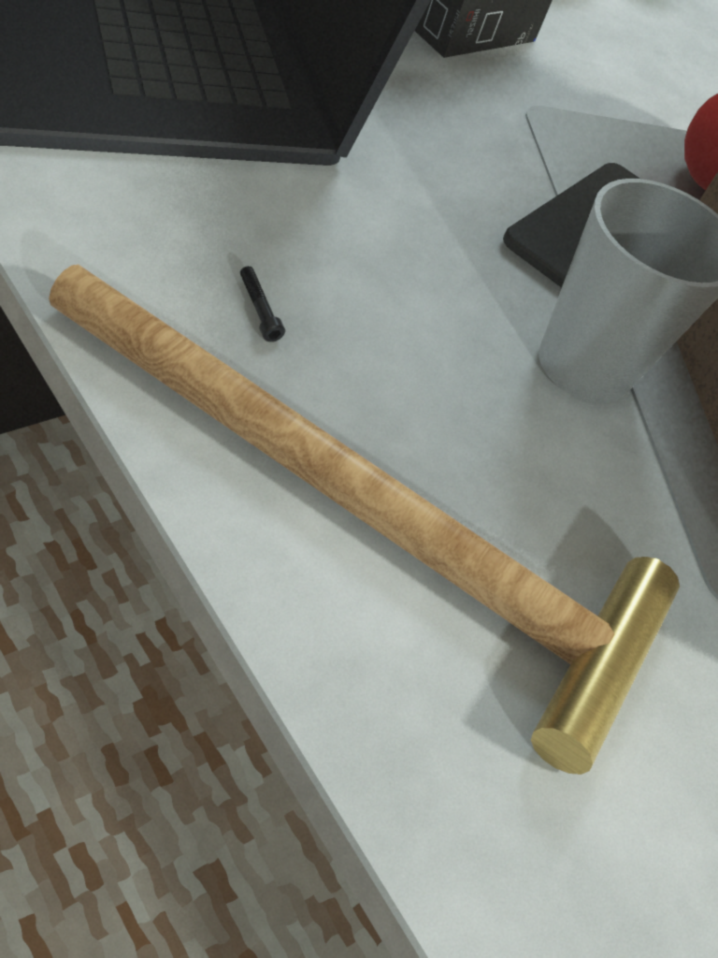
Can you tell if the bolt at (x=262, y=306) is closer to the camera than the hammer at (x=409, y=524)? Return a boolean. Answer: false
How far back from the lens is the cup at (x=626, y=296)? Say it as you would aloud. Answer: forty-nine centimetres
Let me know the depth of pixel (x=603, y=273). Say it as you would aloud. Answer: fifty centimetres
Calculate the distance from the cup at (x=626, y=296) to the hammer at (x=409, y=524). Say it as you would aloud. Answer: sixteen centimetres
